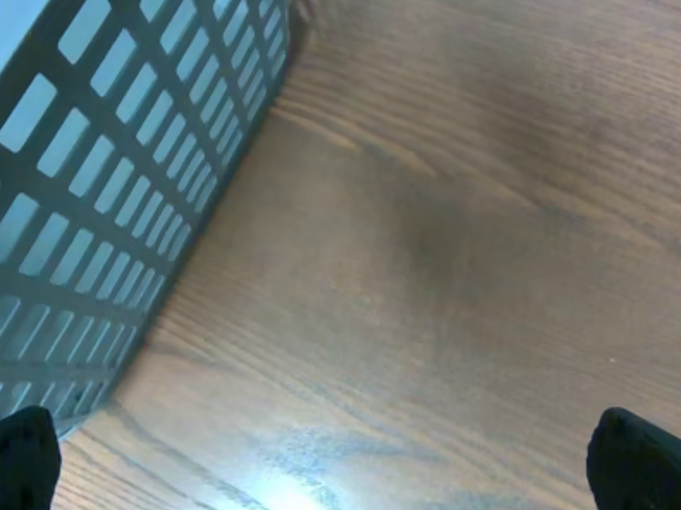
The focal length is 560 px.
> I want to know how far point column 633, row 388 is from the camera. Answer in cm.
36.4cm
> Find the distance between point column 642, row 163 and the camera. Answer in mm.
400mm
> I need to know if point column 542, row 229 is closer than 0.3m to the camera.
nope
